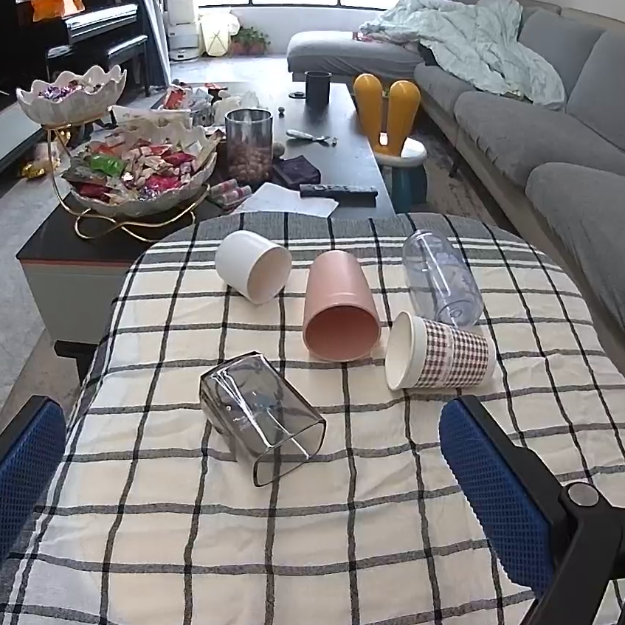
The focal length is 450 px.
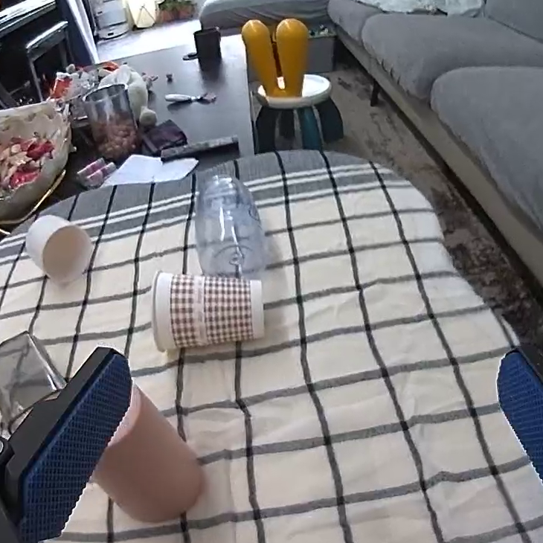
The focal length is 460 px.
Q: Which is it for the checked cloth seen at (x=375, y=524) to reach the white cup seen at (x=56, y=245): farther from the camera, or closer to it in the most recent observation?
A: farther
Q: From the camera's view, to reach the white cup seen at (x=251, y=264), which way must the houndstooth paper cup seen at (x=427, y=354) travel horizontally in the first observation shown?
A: left
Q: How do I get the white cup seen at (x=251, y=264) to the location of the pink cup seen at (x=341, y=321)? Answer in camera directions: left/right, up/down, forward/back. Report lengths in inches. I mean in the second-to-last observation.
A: right: 3.4, down: 2.2, back: 1.4
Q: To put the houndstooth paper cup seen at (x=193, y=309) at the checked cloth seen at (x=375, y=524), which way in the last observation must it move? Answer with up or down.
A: down
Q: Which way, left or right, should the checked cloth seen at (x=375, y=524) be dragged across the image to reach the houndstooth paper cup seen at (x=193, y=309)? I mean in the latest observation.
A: left
